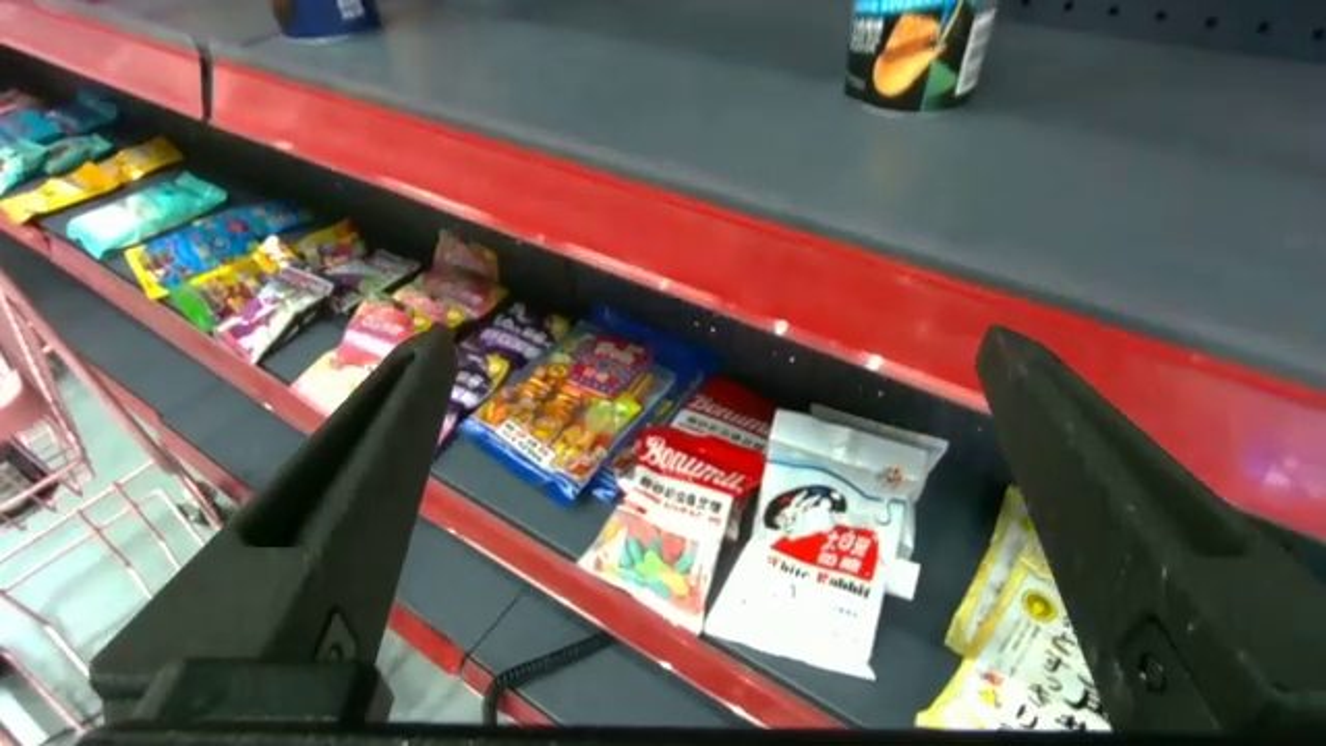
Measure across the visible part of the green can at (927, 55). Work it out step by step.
Physical span ≈ 6.1 cm
Endpoints: (848, 55), (983, 55)
Span in the image = 983 − 848 = 135 px
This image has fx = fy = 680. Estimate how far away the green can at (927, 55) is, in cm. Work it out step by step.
Depth = focal length × physical span ÷ span in the image = 680 × 6.1 ÷ 135 = 30.7 cm
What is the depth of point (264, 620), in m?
0.070
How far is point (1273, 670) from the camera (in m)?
0.064
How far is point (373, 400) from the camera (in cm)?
10.3
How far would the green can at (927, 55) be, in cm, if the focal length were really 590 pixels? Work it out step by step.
Depth = focal length × physical span ÷ span in the image = 590 × 6.1 ÷ 135 = 26.7 cm
